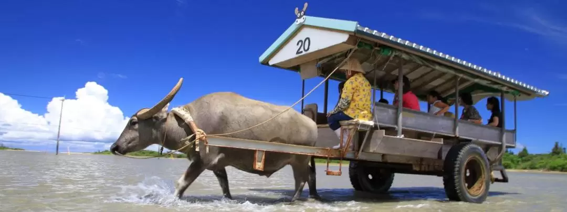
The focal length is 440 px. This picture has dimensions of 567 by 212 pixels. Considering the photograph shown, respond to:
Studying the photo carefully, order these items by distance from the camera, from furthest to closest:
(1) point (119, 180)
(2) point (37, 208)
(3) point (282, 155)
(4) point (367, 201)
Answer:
(1) point (119, 180)
(4) point (367, 201)
(3) point (282, 155)
(2) point (37, 208)

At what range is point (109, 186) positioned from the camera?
890 cm

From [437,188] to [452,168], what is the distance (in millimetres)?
5197

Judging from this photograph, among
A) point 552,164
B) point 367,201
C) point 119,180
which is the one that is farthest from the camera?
point 552,164

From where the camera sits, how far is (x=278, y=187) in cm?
1023

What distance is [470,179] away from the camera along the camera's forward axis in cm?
823

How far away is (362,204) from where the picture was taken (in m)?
6.79

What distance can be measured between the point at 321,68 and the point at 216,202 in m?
3.20

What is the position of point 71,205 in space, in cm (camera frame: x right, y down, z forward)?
(-267, 126, 556)

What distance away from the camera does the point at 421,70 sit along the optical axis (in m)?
8.67

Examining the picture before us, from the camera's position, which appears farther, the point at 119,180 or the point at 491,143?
the point at 119,180

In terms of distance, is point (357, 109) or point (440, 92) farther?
point (440, 92)

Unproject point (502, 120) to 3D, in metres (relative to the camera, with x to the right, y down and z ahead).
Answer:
(4.57, 0.30, 9.22)

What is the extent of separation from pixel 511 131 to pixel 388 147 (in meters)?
4.22

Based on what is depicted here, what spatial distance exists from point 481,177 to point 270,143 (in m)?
4.49

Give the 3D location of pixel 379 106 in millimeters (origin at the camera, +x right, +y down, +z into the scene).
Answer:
(1456, 0, 6676)

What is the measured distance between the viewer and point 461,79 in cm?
904

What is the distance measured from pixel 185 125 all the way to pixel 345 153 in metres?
2.27

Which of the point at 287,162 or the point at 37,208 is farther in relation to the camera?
the point at 287,162

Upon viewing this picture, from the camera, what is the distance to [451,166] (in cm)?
734

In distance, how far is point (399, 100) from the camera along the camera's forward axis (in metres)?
6.93

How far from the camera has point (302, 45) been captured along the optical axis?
7016 millimetres

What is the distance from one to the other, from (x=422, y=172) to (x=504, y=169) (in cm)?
234
